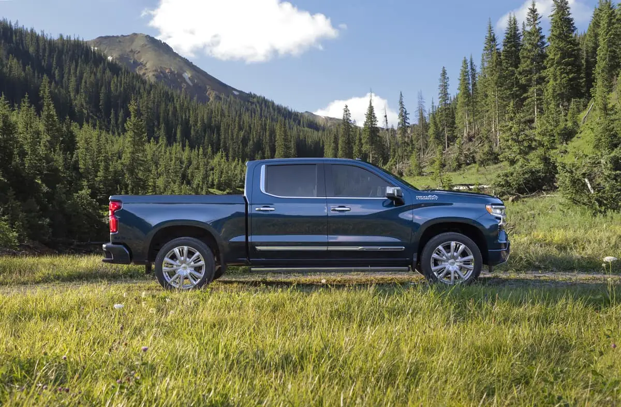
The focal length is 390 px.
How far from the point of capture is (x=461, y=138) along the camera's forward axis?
6712 centimetres

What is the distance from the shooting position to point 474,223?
5.88 m

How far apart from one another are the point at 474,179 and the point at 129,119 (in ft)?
205

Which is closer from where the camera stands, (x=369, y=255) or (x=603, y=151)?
(x=369, y=255)

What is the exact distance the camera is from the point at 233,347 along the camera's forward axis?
283 centimetres

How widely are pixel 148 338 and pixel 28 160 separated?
1604 inches

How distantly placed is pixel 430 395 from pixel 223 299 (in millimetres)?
2695

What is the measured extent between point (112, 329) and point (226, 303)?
1235mm

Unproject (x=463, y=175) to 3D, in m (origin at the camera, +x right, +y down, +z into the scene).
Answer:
(17.84, -3.23, 45.66)

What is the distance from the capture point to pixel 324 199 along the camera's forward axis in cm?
588

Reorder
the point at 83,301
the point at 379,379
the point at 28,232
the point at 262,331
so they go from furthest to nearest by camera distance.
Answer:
the point at 28,232 → the point at 83,301 → the point at 262,331 → the point at 379,379

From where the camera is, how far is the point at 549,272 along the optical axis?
285 inches

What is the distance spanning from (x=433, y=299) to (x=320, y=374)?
2.18 m

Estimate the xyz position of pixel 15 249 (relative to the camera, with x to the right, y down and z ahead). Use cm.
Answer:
(-1557, 242, 2064)

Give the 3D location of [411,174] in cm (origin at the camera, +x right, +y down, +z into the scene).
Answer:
(1632, -463, 6316)

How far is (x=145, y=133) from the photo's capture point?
7175cm

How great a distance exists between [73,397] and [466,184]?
1270 inches

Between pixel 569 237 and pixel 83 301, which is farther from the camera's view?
pixel 569 237

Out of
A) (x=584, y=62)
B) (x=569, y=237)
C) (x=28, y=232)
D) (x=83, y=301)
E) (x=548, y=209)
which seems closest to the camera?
(x=83, y=301)

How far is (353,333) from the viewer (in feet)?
10.2

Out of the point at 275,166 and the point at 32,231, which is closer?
the point at 275,166

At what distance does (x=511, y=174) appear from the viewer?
76.7 feet

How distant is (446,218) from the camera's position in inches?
231
